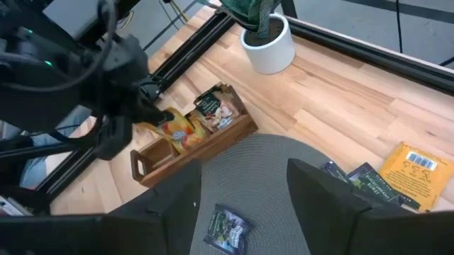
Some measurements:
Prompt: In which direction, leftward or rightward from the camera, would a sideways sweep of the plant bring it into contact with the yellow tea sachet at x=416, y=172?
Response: rightward

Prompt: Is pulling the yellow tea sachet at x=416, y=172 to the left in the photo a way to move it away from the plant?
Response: no

